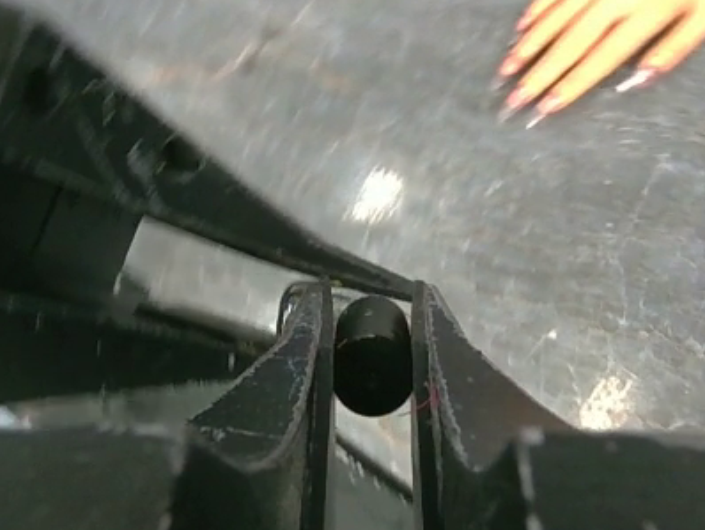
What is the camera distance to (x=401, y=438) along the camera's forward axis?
429 mm

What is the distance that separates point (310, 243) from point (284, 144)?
1.007 feet

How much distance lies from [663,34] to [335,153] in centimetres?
21.1

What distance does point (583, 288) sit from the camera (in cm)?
40.6

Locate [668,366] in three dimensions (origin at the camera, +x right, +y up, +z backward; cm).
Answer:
(18.2, -5.8, -39.5)

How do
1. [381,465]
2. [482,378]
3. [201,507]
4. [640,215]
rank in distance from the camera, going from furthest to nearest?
[381,465] → [640,215] → [482,378] → [201,507]

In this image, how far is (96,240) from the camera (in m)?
0.165

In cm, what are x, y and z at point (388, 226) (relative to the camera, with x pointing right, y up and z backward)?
(2.3, 2.5, -43.4)

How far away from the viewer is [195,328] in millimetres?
151

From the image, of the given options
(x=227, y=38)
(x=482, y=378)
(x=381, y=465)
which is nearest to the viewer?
(x=482, y=378)

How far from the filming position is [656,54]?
0.383 metres

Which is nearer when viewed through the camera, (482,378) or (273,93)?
(482,378)

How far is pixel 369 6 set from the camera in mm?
440

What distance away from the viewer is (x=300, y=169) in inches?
17.62

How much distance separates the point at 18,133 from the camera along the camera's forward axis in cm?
10.4

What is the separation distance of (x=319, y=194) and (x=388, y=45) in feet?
0.348

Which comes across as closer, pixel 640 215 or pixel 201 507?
pixel 201 507

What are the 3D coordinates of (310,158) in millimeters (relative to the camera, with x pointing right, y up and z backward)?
(-26, 69, -446)

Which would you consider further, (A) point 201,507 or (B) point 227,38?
(B) point 227,38

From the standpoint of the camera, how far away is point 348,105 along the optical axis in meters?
0.442

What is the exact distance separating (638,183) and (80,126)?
35.9 centimetres

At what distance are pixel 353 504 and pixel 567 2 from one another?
32.8cm
